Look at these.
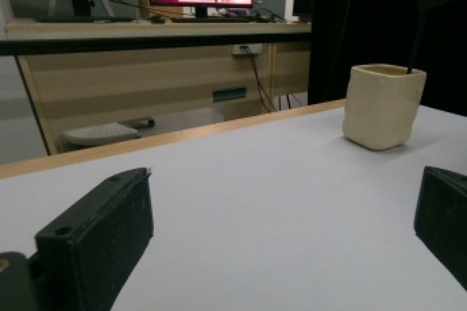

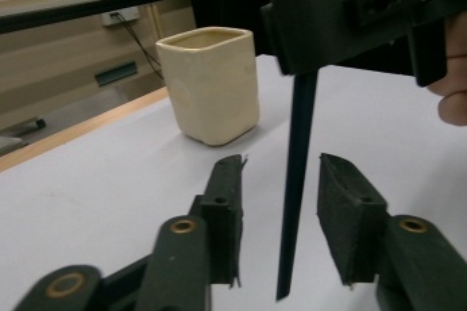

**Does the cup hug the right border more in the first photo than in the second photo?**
yes

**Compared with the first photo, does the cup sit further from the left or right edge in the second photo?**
right

